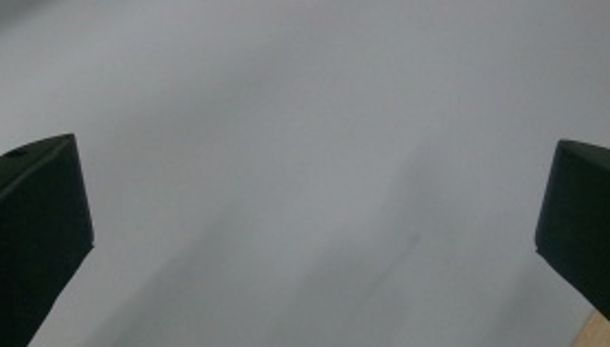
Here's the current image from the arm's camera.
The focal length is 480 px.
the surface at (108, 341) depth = 11.4 centimeters
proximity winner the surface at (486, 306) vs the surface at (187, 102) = The surface at (486, 306)
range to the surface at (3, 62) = 15.4 centimeters
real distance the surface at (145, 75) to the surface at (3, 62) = 4.9 centimeters
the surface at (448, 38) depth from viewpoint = 17.2 centimeters
